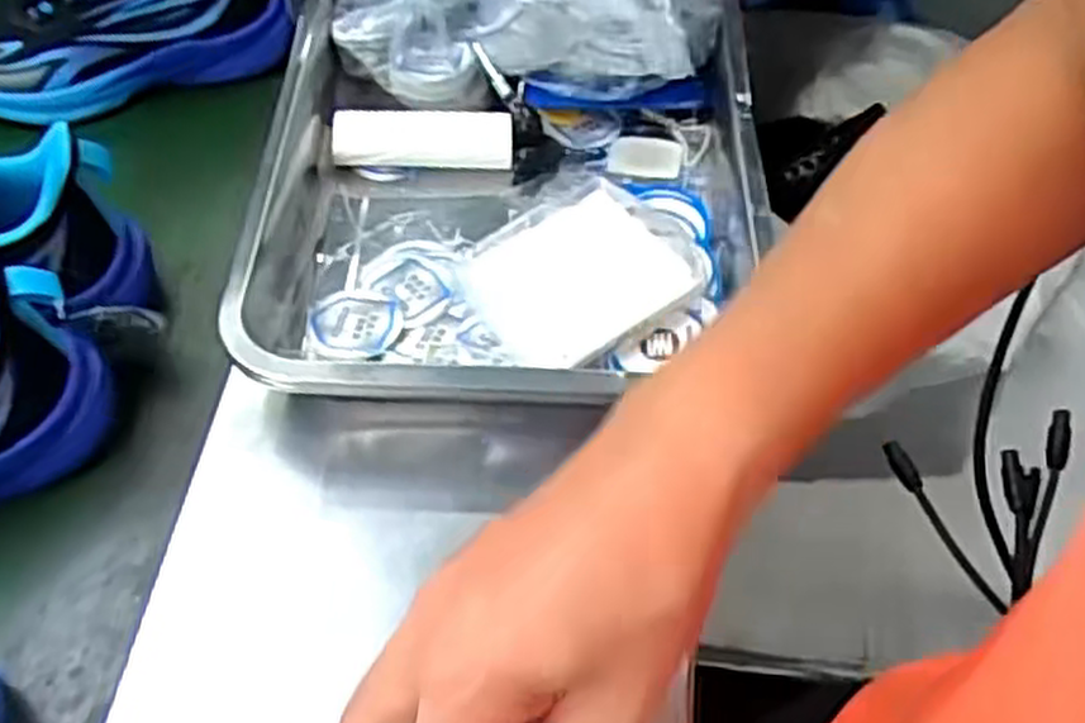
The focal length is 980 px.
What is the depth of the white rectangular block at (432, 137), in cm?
57.9
